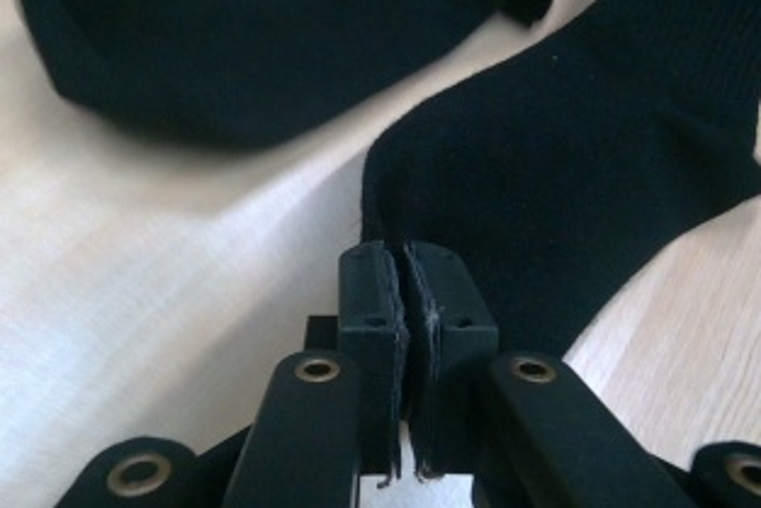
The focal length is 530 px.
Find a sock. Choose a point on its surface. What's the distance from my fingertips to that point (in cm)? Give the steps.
Where the fingertips would meet: pixel (390, 305), depth ≈ 11.4 cm
Sock: pixel (565, 161), depth ≈ 17.4 cm
Ahead = object depth − fingertip depth = 17.4 − 11.4 = 6.0 cm
Right of the fingertips ≈ 6.3 cm
Down from the fingertips ≈ -4.3 cm
Total distance = √(ahead² + right² + down²) = √(6.0² + 6.3² + (-4.3)²) = 9.7 cm
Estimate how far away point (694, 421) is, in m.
0.15
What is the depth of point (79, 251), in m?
0.13
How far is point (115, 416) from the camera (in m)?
0.12
